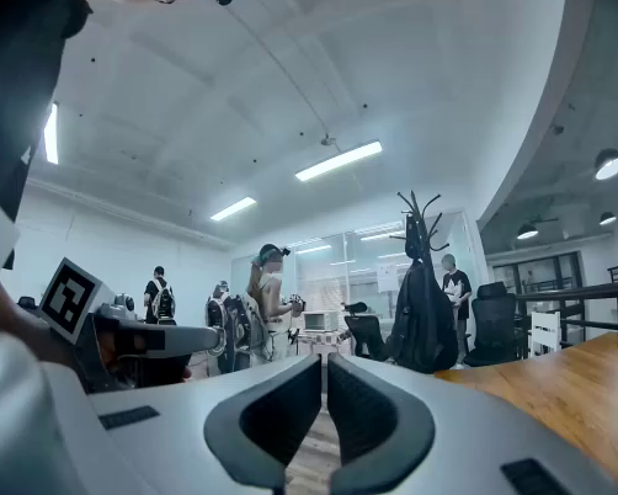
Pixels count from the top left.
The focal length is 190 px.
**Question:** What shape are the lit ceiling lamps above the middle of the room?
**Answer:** They are long, narrow rectangles.

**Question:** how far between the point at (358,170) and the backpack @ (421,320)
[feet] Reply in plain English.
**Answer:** About 9.7 feet apart.

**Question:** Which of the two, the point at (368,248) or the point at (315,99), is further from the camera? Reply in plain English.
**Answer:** The point at (368,248) is deeper.

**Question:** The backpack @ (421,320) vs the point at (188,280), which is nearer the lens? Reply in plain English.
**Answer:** The backpack @ (421,320) is closer.

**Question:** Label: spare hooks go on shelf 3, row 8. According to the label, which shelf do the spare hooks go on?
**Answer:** Shelf 3

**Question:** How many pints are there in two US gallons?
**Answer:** There are 16 pints in two US gallons.

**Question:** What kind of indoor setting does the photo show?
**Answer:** An office or workshop room

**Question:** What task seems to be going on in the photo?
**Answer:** No clear task is under way with the gripper, as its jaws hold nothing while people stand in the background.

